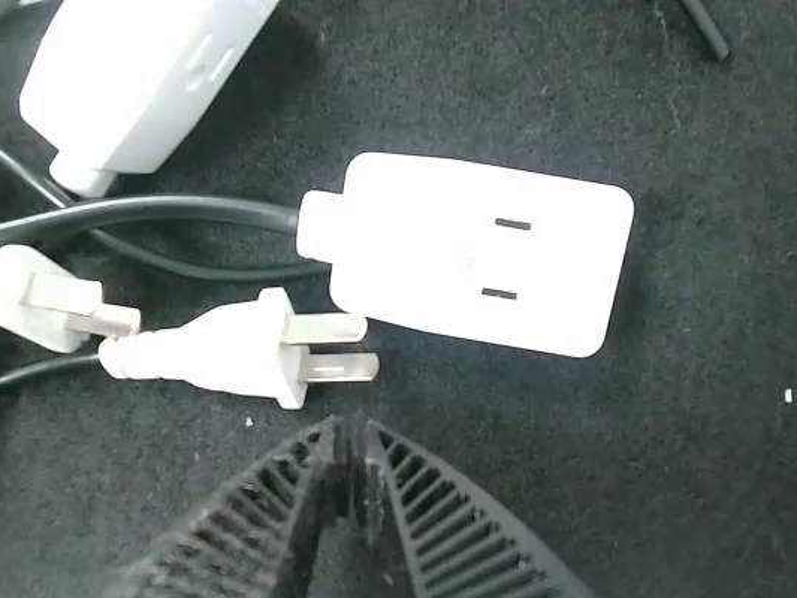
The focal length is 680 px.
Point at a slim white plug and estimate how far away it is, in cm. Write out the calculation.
Position in the image: (17, 290)
Edge pixels: (18, 334), (47, 257)
Span in the image = √((47 - 18)² + (334 - 257)²) = 82 px
True span ≈ 1.5 cm
Depth = focal length × true span / span in the image = 680 × 1.5 / 82 = 12.4 cm
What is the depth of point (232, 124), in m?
0.14
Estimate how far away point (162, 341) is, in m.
0.13
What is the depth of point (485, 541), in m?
0.10
